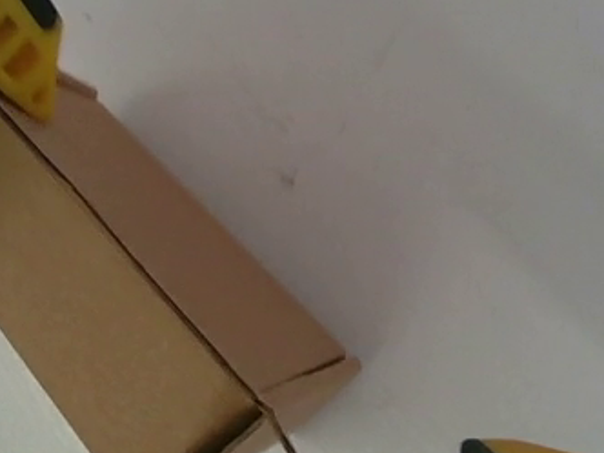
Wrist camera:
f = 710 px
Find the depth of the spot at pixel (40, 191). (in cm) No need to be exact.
I'd say 16 cm.

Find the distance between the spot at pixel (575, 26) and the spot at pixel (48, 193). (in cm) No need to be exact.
approx 19 cm

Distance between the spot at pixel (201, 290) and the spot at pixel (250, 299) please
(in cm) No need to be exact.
Straight line: 3 cm.

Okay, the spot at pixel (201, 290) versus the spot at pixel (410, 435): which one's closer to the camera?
The spot at pixel (201, 290) is the nearer one.

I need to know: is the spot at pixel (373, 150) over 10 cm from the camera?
Yes

